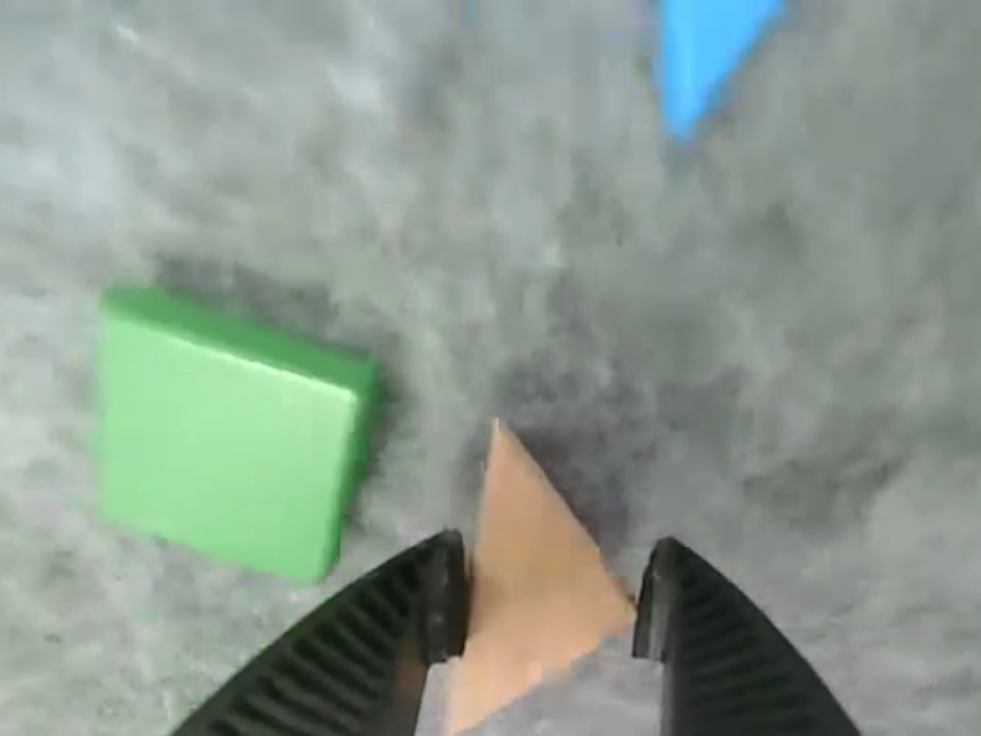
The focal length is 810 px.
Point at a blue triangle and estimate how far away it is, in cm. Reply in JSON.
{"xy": [706, 35], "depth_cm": 8.5}
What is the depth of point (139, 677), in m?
0.15
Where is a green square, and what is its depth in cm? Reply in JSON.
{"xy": [234, 421], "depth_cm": 10.7}
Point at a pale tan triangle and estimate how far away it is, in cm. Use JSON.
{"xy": [546, 598], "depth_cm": 11.8}
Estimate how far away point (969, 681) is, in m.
0.14
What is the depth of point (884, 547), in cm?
12.8
